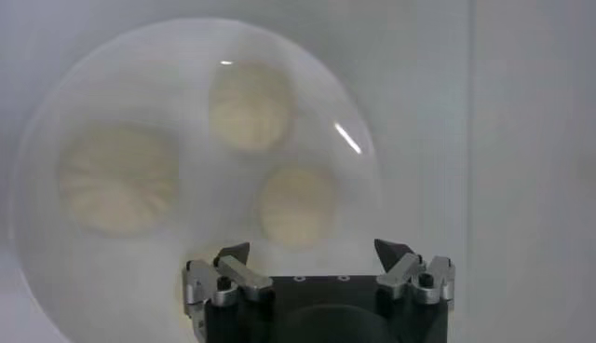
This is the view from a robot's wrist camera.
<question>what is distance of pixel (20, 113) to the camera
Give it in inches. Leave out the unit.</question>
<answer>9.0</answer>
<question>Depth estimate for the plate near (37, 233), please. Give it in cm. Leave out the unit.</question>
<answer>22.3</answer>
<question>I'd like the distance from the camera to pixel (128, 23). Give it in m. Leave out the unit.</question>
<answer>0.260</answer>
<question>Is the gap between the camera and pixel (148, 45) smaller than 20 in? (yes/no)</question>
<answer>Yes</answer>
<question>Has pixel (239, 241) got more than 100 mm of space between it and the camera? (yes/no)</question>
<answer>Yes</answer>
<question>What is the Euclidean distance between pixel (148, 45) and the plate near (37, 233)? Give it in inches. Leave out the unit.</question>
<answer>6.5</answer>
